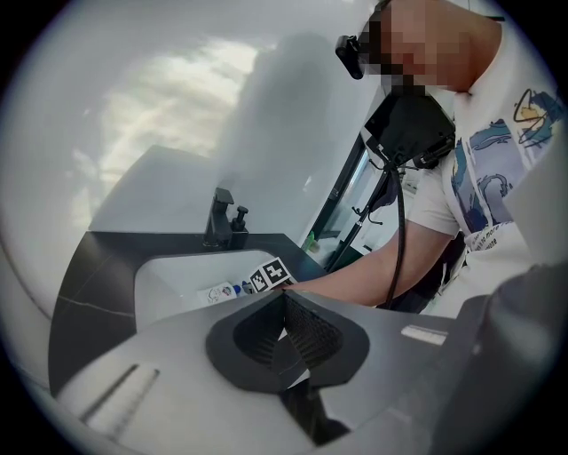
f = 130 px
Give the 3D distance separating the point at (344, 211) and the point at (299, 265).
5.9 ft
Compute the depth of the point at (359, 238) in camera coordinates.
11.2 ft
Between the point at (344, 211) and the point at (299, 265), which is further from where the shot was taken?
The point at (344, 211)
